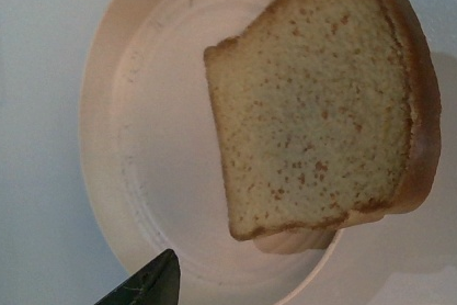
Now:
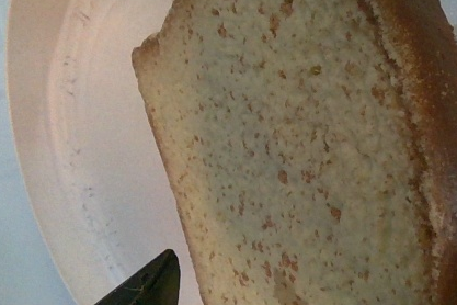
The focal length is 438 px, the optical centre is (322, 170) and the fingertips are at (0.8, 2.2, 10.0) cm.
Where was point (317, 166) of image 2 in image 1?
[350, 102]
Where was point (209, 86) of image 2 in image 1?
[277, 66]
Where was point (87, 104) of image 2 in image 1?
[143, 90]
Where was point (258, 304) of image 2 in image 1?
[288, 208]
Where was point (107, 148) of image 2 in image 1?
[155, 124]
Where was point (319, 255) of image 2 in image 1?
[344, 155]
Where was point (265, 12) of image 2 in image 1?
[330, 22]
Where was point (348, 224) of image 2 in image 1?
[366, 131]
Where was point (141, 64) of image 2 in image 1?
[214, 57]
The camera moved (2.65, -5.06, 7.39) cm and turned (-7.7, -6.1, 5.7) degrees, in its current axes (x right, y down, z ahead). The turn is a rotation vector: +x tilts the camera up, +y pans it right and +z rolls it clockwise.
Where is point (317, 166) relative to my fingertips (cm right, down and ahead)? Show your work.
Same point in image 1: (350, 102)
Lens distortion: small
With the camera's turn undone = (350, 102) rotated by (7.7, 6.1, -5.7) degrees = (389, 34)
Shift in y = 34 - 166 = -132 px
Pixels from centre = 34 - 170 = -136 px
Depth = (focal length × move down - pixels from centre × move ahead) / shift = (438 × (-5.06) - (-136) × 7.39) / (-132) = (-2216.28 - (-1005.04)) / (-132) = -1211.24 / (-132) = 9.2 cm
Right of the camera = (x - centre x) × depth / focal length = (317 - 322) × 9.2 / 438 = -0.1 cm
Down from the camera = (y - centre y) × depth / focal length = (166 - 170) × 9.2 / 438 = -0.1 cm
Offset = (right, down, depth) - fingertips = (-0.1, -0.1, 9.2) - (0.8, 2.2, 10.0) = (-0.9, -2.3, -0.8) cm
If I closed now, would that point be between the fingertips? no
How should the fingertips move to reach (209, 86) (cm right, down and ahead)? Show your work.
Same point in image 1: (277, 66)
Lens distortion: small
With the camera's turn undone = (277, 66) rotated by (7.7, 6.1, -5.7) degrees = (309, 5)
Shift in x = 309 - 209 = 100 px
Pixels from centre = 309 - 322 = -13 px
Depth = (focal length × move right - pixels from centre × move ahead) / shift = (438 × 2.65 - (-13) × 7.39) / 100 = (1160.7 - (-96.07)) / 100 = 1256.77 / 100 = 12.6 cm
Right of the camera = (x - centre x) × depth / focal length = (209 - 322) × 12.6 / 438 = -3.3 cm
Down from the camera = (y - centre y) × depth / focal length = (86 - 170) × 12.6 / 438 = -2.4 cm
Offset = (right, down, depth) - fingertips = (-3.3, -2.4, 12.6) - (0.8, 2.2, 10.0) = (-4.1, -4.6, 2.6) cm
If I closed now, would that point be between the fingertips? no
